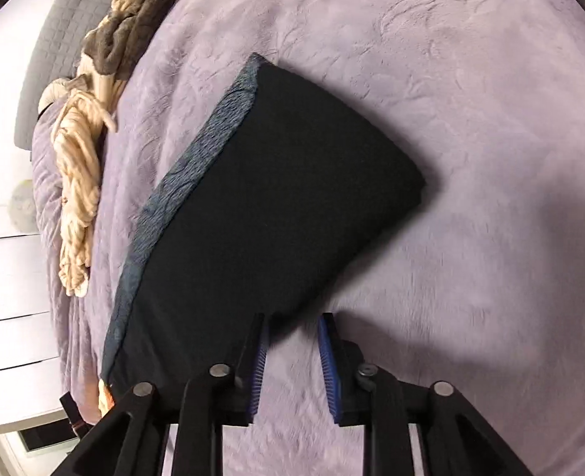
Point (389,155) sits 9.9 centimeters from the camera.
The distance from the camera to point (303,229) is 12.1 centimeters.
Measured from the camera, point (334,443) is 10.7 centimeters away.
The range offset of point (170,271) beyond point (334,353) is 10.3 centimeters.
